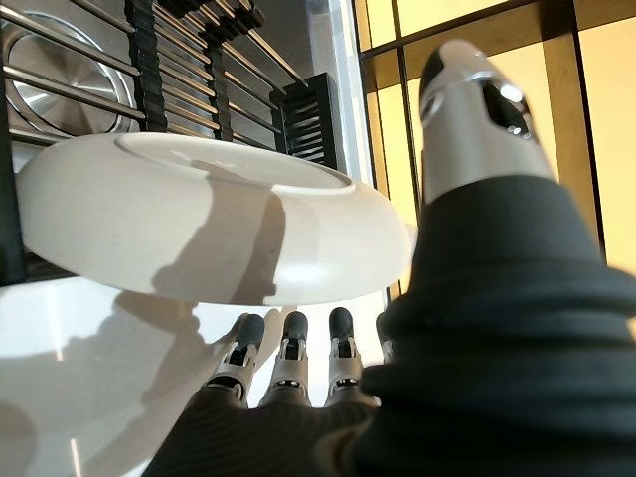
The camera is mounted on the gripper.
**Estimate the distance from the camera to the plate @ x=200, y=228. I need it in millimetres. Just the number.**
90

